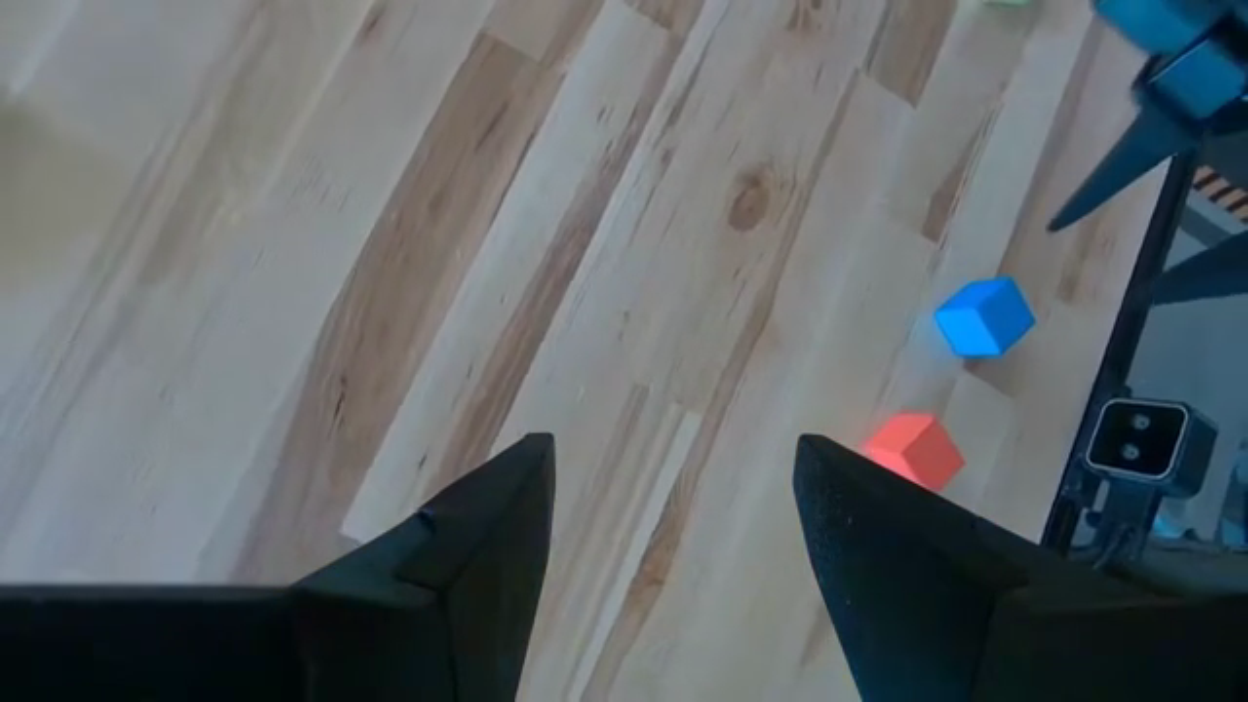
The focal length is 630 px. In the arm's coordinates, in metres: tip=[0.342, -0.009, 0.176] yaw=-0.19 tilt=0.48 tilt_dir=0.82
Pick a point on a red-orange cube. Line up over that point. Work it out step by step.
Red-orange cube: at (911, 447)
Spot straight below the gripper: (544, 420)
Error right in the image ≈ 0.175 m
Error up in the image ≈ -0.015 m
Image right, in the arm's axes = (cos(yaw), sin(yaw)) = (cos(-0.19), sin(-0.19)) = (0.982, -0.189)
Image up, in the arm's axes = (-sin(yaw), cos(yaw)) = (0.189, 0.982)
Move = error right * image right + error up * image up = 0.175 * (0.982, -0.189) + (-0.015) * (0.189, 0.982) = (0.169, -0.048) m
Target = tip + move = (0.342, -0.009) + (0.169, -0.048) = (0.511, -0.057) m
Length of the move = sqrt(0.169^2 + (-0.048)^2) = 0.176 m
Lined up to begin with (within 0.02 m)? 0.176 >= 0.02, so no
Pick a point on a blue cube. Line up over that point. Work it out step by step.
Blue cube: at (985, 318)
Spot straight below the gripper: (544, 420)
Error right in the image ≈ 0.221 m
Error up in the image ≈ 0.049 m
Image right, in the arm's axes = (cos(yaw), sin(yaw)) = (cos(-0.19), sin(-0.19)) = (0.982, -0.189)
Image up, in the arm's axes = (-sin(yaw), cos(yaw)) = (0.189, 0.982)
Move = error right * image right + error up * image up = 0.221 * (0.982, -0.189) + 0.049 * (0.189, 0.982) = (0.226, 0.006) m
Target = tip + move = (0.342, -0.009) + (0.226, 0.006) = (0.568, -0.003) m
Length of the move = sqrt(0.226^2 + 0.006^2) = 0.226 m
Lined up to begin with (within 0.02 m)? 0.226 >= 0.02, so no
